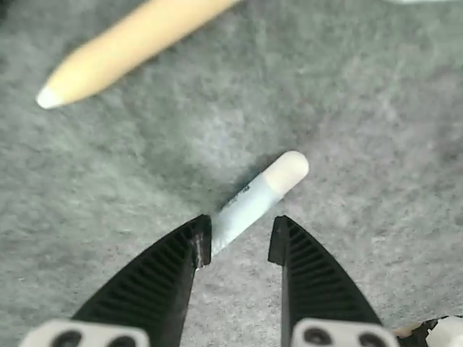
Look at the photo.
required jaw opening for the white pen at pixel 253,199	1.2 cm
the white pen at pixel 253,199 tip-to-tip length	4.6 cm
nearer the camera, the white pen at pixel 253,199 or the tan pen at pixel 130,40	the tan pen
